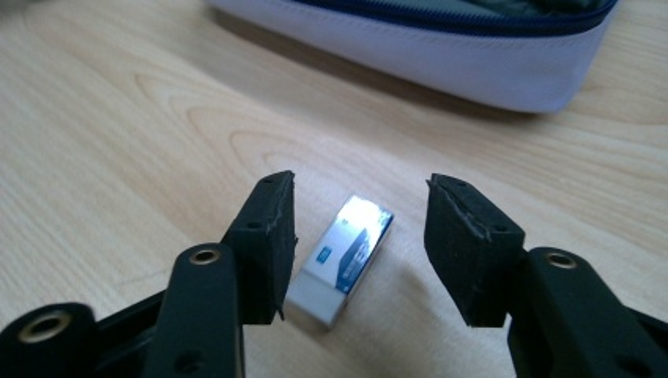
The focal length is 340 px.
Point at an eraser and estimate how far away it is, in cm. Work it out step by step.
Pixel: (325, 282)
Edges: (307, 312), (374, 205)
Span in pixels = sqrt((374 - 307)^2 + (312 - 205)^2) = 126 px
Actual span ≈ 4.2 cm
Depth = focal length * actual span / span in pixels = 340 * 4.2 / 126 = 11.3 cm
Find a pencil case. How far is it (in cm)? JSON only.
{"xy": [501, 52], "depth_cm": 12.2}
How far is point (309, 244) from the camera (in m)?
0.126
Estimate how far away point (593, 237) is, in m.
0.123
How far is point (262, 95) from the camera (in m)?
0.172
